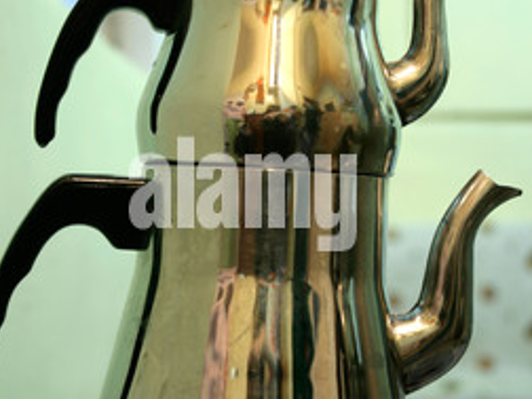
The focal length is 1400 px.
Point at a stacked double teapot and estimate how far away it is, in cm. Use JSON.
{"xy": [262, 239], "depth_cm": 61.9}
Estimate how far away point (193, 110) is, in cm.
62.6
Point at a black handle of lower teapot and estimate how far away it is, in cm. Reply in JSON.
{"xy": [41, 229], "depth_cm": 63.0}
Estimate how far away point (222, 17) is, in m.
0.636
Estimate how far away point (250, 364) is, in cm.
60.8
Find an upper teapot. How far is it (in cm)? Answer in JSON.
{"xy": [264, 45], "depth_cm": 62.6}
